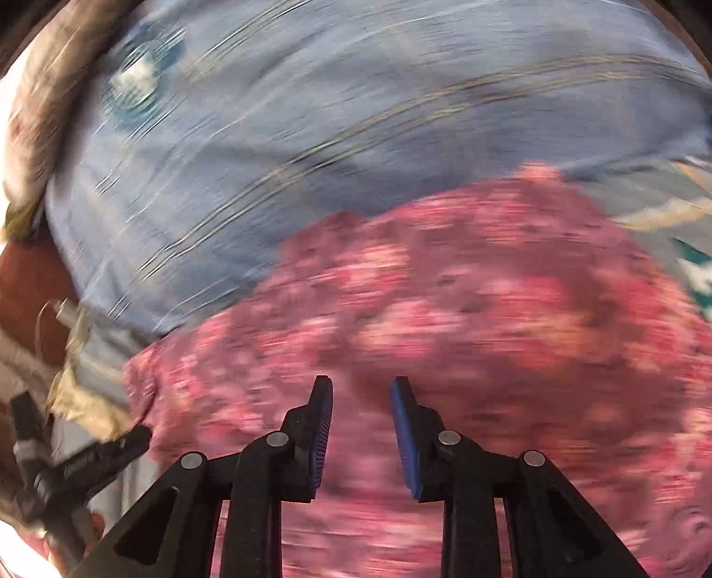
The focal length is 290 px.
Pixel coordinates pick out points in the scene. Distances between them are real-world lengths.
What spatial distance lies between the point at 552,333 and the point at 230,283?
13.80 inches

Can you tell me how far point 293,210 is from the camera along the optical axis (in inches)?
11.00

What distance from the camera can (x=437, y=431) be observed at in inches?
3.16

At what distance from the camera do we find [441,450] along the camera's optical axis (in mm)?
69

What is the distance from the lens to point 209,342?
225 mm

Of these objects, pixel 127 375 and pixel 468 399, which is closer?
pixel 468 399

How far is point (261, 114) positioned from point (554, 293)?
266 mm

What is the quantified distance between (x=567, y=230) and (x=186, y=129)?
0.34 meters

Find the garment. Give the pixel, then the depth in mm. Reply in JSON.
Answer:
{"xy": [468, 292], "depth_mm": 146}

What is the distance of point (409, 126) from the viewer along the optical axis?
21.2cm

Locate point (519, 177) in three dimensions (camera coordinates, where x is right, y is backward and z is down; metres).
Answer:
(0.116, -0.171, -0.082)

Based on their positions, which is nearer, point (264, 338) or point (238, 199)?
point (264, 338)

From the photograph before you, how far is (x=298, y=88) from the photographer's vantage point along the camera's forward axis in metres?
0.20

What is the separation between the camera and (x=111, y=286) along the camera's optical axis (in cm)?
36.9

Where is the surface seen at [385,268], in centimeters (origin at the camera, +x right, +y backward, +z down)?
(1.9, -18.7, -1.3)

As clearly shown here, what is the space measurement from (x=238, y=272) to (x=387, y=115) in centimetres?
24.7

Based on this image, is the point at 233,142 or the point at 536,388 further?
the point at 233,142

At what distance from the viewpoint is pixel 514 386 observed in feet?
0.35
